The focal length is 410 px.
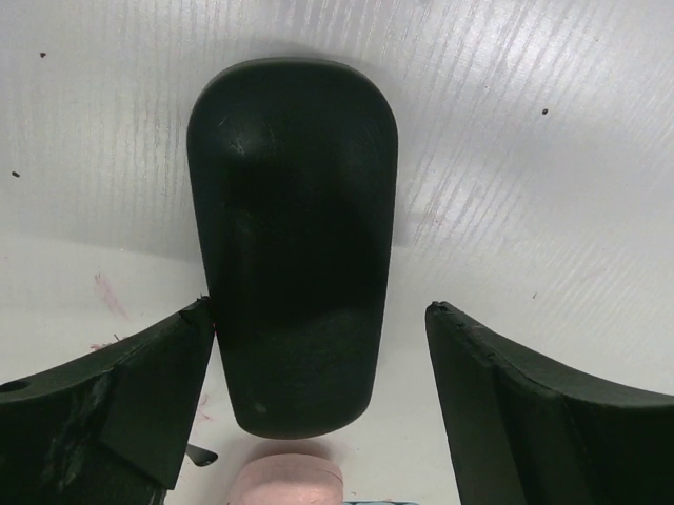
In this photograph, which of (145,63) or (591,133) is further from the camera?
(591,133)

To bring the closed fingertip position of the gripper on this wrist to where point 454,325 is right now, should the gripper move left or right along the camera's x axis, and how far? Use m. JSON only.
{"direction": "right", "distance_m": 0.039}

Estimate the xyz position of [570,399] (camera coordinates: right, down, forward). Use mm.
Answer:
(34, 21, 61)

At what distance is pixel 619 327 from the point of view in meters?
0.207

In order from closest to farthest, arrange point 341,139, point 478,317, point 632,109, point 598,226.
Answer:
point 341,139
point 632,109
point 598,226
point 478,317

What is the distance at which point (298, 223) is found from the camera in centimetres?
12.3

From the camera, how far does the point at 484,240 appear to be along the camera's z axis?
170 mm

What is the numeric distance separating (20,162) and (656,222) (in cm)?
24.5

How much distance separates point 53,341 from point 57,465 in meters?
0.142

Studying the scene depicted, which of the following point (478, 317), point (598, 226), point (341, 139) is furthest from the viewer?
point (478, 317)

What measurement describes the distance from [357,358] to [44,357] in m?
0.147

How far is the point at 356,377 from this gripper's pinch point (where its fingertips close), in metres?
0.030

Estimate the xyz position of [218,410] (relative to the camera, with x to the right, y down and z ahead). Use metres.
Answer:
(-0.065, 0.082, 0.218)

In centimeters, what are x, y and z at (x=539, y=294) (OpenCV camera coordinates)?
(9.2, 1.7, 18.9)

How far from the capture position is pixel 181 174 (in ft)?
0.474

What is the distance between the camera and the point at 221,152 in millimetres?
112

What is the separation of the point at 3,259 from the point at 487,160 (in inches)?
7.38

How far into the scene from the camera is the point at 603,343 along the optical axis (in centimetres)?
21.3

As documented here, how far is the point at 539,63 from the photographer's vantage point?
0.133 m

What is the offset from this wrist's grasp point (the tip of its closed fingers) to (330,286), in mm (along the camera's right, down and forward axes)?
(3, -9, -14)

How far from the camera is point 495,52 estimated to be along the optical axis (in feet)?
0.427

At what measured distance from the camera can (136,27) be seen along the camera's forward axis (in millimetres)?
119

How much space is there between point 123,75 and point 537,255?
0.169 meters

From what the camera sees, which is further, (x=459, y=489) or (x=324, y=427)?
(x=324, y=427)

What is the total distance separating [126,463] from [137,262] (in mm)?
94

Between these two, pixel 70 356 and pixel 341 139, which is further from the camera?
pixel 70 356

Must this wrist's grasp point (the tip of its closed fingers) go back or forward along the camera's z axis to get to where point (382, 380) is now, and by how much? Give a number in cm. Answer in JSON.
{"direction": "forward", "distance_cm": 6.6}
